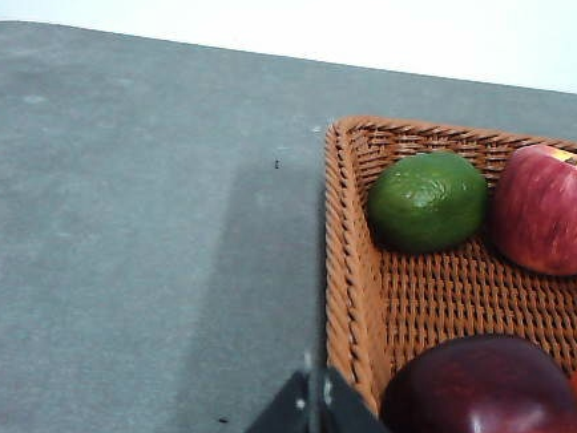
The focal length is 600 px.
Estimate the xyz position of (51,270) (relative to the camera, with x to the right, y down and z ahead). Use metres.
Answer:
(-0.128, 0.029, 0.334)

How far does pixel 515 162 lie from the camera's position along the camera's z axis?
0.342 m

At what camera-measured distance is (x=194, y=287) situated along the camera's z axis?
0.333 m

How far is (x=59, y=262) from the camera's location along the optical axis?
0.340m

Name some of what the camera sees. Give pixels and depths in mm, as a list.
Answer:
- dark red fruit (485, 417): 185 mm
- red apple (559, 207): 318 mm

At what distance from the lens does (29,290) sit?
0.317m

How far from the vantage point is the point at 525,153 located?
34.2 cm

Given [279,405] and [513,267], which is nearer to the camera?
[279,405]

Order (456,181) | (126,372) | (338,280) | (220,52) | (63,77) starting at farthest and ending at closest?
(220,52) → (63,77) → (456,181) → (126,372) → (338,280)

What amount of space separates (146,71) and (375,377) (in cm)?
46.9

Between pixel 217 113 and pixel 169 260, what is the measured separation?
229mm

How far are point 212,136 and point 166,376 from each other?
269mm

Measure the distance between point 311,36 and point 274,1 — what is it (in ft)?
0.182

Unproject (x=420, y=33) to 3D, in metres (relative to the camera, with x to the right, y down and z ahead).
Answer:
(0.151, -0.209, 0.694)

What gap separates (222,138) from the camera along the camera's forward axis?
1.649 feet

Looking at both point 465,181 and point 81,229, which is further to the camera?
point 81,229

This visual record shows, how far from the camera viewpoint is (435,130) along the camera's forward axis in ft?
1.302

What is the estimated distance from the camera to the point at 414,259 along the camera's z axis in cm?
35.6
